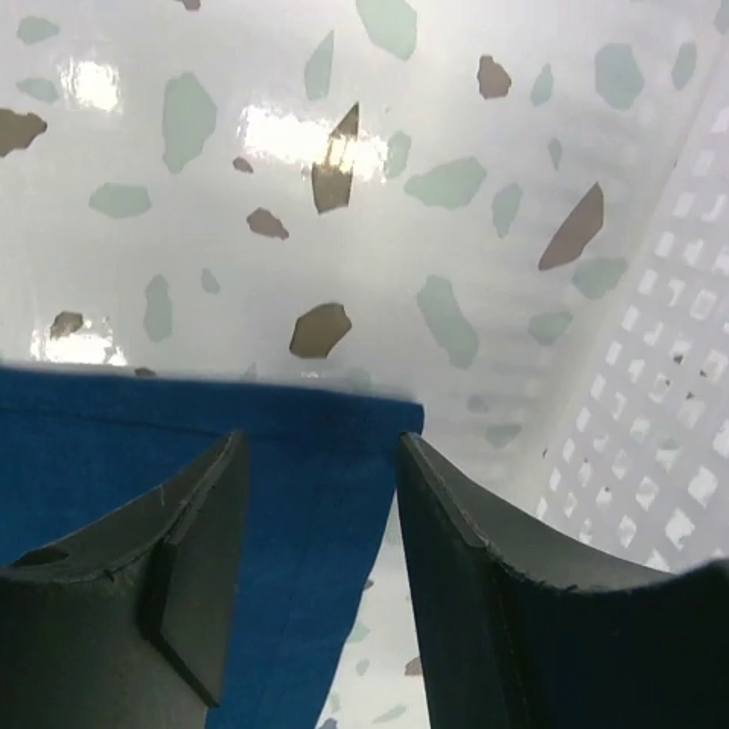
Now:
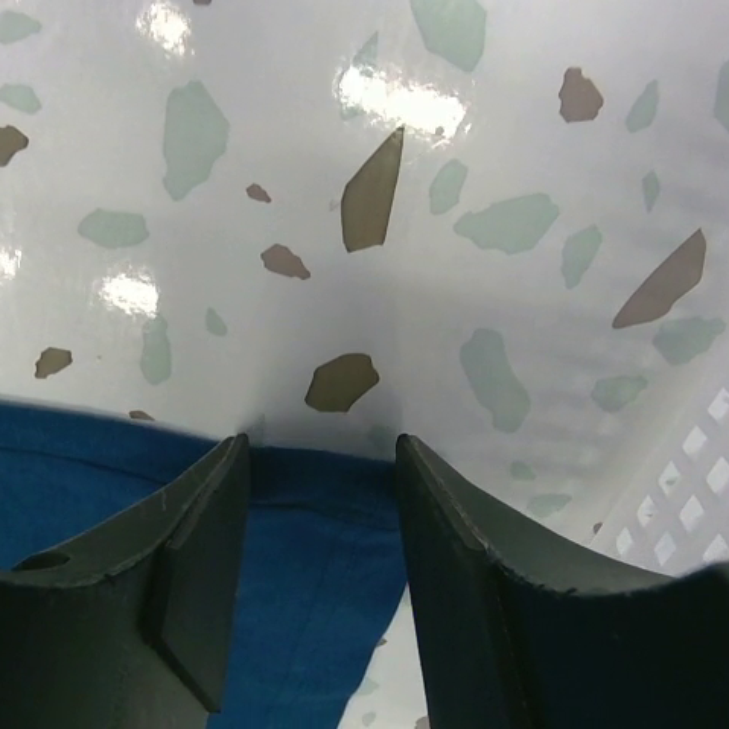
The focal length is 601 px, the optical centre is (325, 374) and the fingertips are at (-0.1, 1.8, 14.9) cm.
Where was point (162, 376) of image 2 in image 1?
[163, 334]
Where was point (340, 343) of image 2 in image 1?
[316, 294]
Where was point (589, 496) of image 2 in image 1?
[536, 424]
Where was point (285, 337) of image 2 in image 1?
[270, 291]
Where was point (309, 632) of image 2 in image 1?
[303, 577]
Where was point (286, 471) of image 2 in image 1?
[276, 406]
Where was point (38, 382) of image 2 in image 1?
[52, 345]
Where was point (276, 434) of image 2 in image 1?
[265, 381]
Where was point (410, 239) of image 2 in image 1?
[369, 200]
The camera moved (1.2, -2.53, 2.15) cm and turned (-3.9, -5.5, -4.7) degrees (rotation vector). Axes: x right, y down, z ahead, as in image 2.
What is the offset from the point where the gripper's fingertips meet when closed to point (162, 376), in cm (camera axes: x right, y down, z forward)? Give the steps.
In image 1: (163, 334)
Lens distortion: small
Corrected for the turn = (163, 334) rotated by (3.9, 5.5, 4.7) degrees = (228, 283)
Disparity in y = 283 − 376 = -93 px
Pixels from centre = 283 − 374 = -91 px
Depth = (focal length × move down − pixels from centre × move ahead) ÷ disparity = (601 × (-2.53) − (-91) × 2.15) ÷ (-93) = (-1520.53 − (-195.65)) ÷ (-93) = -1324.88 ÷ (-93) = 14.2 cm
Right of the camera = (x − centre x) × depth ÷ focal length = (162 − 325) × 14.2 ÷ 601 = -3.9 cm
Down from the camera = (y − centre y) × depth ÷ focal length = (376 − 374) × 14.2 ÷ 601 = 0.0 cm
Offset = (right, down, depth) − fingertips = (-3.9, 0.0, 14.2) − (-0.1, 1.8, 14.9) = (-3.8, -1.8, -0.7) cm
Is that point where the fingertips would close? maybe
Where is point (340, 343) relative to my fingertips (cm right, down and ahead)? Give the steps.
In image 1: (316, 294)
Lens distortion: small
Corrected for the turn = (316, 294) rotated by (3.9, 5.5, 4.7) degrees = (382, 253)
Disparity in y = 253 − 343 = -90 px
Pixels from centre = 253 − 374 = -121 px
Depth = (focal length × move down − pixels from centre × move ahead) ÷ disparity = (601 × (-2.53) − (-121) × 2.15) ÷ (-90) = (-1520.53 − (-260.15)) ÷ (-90) = -1260.38 ÷ (-90) = 14.0 cm
Right of the camera = (x − centre x) × depth ÷ focal length = (340 − 325) × 14.0 ÷ 601 = 0.3 cm
Down from the camera = (y − centre y) × depth ÷ focal length = (343 − 374) × 14.0 ÷ 601 = -0.7 cm
Offset = (right, down, depth) − fingertips = (0.3, -0.7, 14.0) − (-0.1, 1.8, 14.9) = (0.4, -2.5, -0.9) cm
Is that point where the fingertips would close? no
